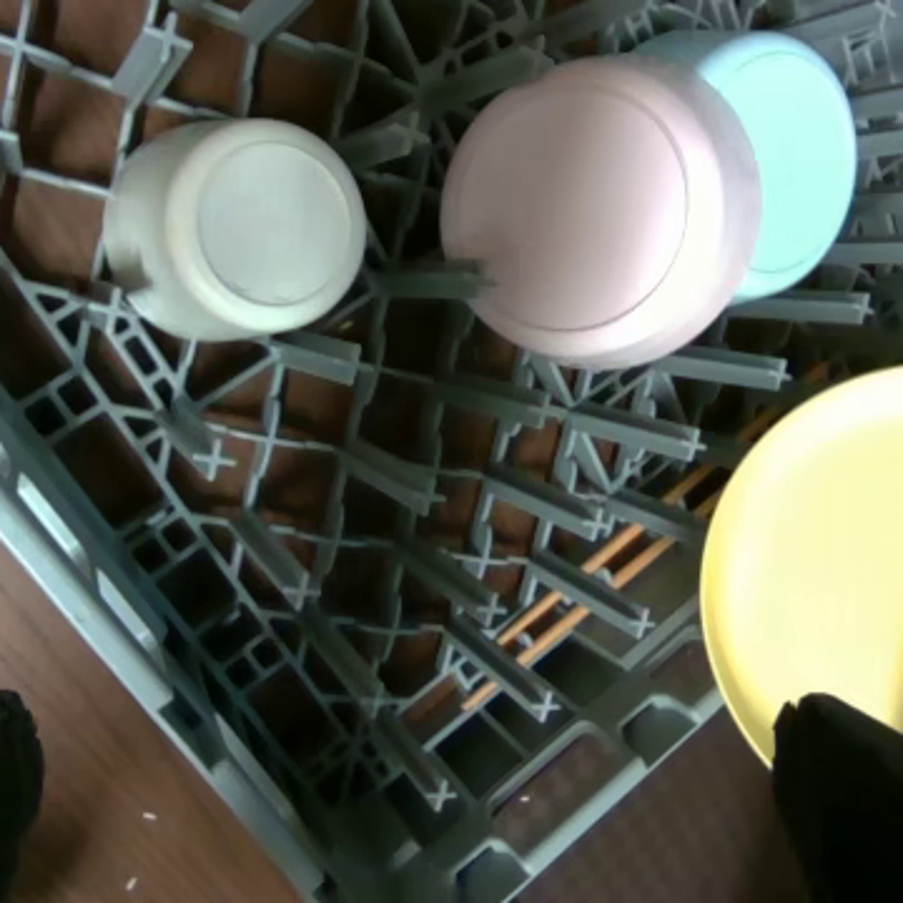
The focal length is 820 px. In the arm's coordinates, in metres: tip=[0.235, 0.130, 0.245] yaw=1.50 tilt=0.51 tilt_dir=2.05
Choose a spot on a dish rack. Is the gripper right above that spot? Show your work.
Dish rack: at (352, 522)
Going straight down, the gripper lands at: (121, 426)
Offset right in the image ~ 0.098 m
Offset up in the image ~ -0.051 m
Image right, in the arm's axes = (cos(yaw), sin(yaw)) = (cos(1.50), sin(1.50)) = (0.071, 0.997)
Image up, in the arm's axes = (-sin(yaw), cos(yaw)) = (-0.997, 0.071)
Move = offset right * image right + offset up * image up = 0.098 * (0.071, 0.997) + (-0.051) * (-0.997, 0.071) = (0.058, 0.094) m
New position = tip + move = (0.235, 0.130) + (0.058, 0.094) = (0.293, 0.224) m
Length of the move = sqrt(0.058**2 + 0.094**2) = 0.110 m
Lined up (within 0.02 m)? 0.110 >= 0.02, so no
